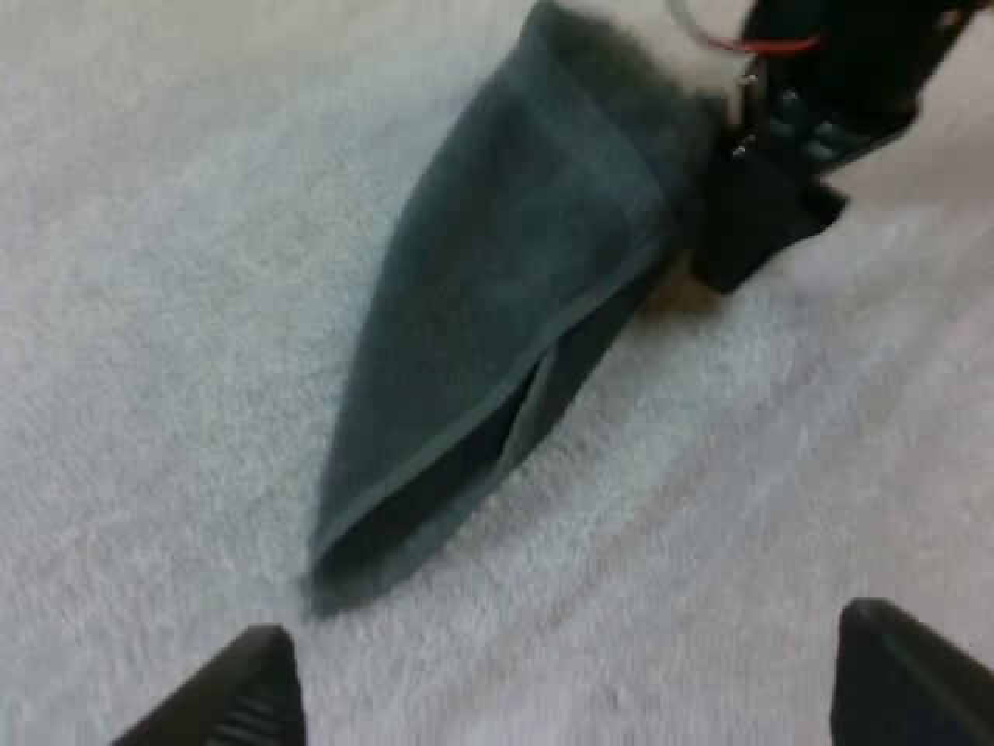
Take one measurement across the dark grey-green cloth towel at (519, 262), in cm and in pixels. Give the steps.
True span ~ 21.8 cm
Edge pixels: (310, 572), (653, 65)
Span in pixels = sqrt((653 - 310)**2 + (572 - 65)**2) = 612 px
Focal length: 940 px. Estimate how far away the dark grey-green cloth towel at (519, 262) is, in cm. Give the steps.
Distance = focal length * true span / span in pixels = 940 * 21.8 / 612 = 33.5 cm
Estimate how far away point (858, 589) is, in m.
0.336
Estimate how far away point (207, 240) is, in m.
0.350
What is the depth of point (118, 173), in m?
0.355
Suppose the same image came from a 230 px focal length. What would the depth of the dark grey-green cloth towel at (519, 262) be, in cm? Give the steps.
Distance = focal length * true span / span in pixels = 230 * 21.8 / 612 = 8.2 cm
